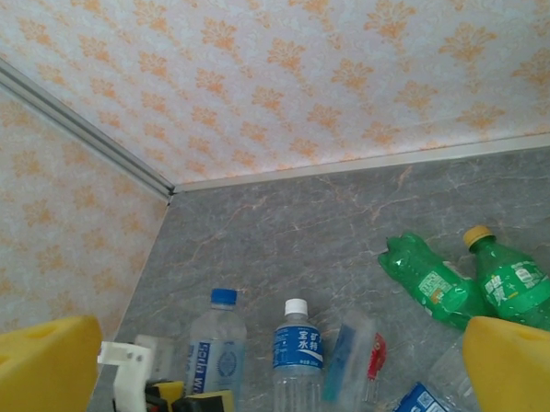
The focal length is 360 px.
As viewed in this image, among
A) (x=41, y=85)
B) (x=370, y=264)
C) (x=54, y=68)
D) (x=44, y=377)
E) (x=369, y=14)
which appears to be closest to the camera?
(x=44, y=377)

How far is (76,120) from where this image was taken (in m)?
0.740

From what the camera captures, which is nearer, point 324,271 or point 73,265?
point 324,271

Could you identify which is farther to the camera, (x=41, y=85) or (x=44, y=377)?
(x=41, y=85)

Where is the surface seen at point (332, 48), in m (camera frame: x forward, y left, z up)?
(0.457, -0.074, 0.204)

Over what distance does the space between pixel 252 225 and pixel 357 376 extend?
0.344 metres

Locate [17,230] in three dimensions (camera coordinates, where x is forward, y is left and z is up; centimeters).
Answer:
(66.7, 47.3, -4.5)

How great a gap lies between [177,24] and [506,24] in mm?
400

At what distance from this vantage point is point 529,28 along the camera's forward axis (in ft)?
1.220

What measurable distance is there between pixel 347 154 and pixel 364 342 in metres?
0.339

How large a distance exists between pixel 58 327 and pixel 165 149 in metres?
0.741

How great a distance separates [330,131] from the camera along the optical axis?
1.960ft

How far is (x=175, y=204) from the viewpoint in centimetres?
85.0

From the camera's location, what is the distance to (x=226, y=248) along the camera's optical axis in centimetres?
68.3

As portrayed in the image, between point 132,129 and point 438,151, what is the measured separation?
1.929ft

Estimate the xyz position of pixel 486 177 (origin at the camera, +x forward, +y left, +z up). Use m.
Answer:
(0.481, -0.289, 0.039)

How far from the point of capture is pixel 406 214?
517mm

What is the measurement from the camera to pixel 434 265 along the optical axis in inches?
15.95

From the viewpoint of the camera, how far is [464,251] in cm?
44.9

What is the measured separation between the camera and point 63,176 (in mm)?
735

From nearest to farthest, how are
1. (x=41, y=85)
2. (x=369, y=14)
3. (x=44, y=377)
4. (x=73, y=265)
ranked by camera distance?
1. (x=44, y=377)
2. (x=369, y=14)
3. (x=41, y=85)
4. (x=73, y=265)

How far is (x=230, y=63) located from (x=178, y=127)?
220 mm

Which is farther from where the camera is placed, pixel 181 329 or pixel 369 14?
pixel 181 329
